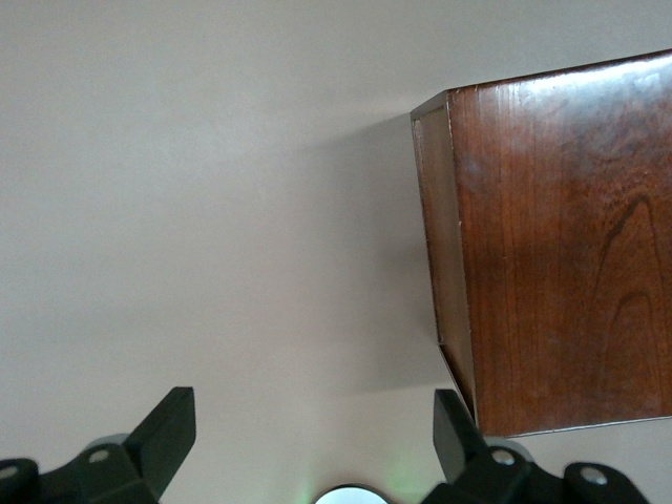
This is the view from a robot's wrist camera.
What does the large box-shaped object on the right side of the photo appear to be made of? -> It appears to be made of polished wood.
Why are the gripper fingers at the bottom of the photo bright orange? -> They are not orange; they are black.
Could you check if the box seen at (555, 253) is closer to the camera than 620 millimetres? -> Yes.
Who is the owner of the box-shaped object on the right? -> The photo cannot show that.
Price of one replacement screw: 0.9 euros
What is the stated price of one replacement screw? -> The stated price of one replacement screw is 0.9 euros.
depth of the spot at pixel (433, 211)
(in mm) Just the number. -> 497
